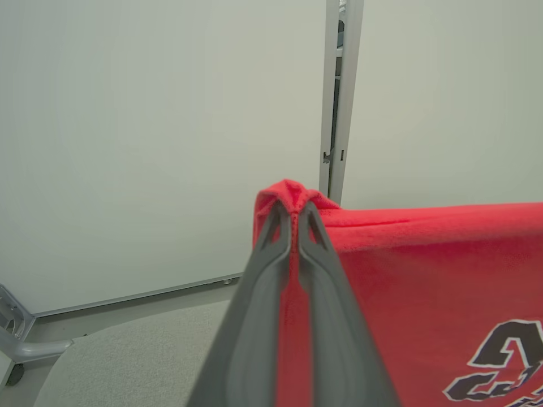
Checking: how far is the grey post at pixel (349, 96) from my camera right now (centimeters)?
about 68.4 centimeters
Taking depth into account, what's the distance between the grey post at pixel (349, 96) and pixel (66, 284) (centimeters)?
about 99.3 centimeters
Next: depth of pixel (66, 284) minus depth of pixel (102, 26). (in centimeters)
about 33.7 centimeters
what is distance of pixel (179, 285) to the camera
(in centimeters)
about 94.3 centimeters
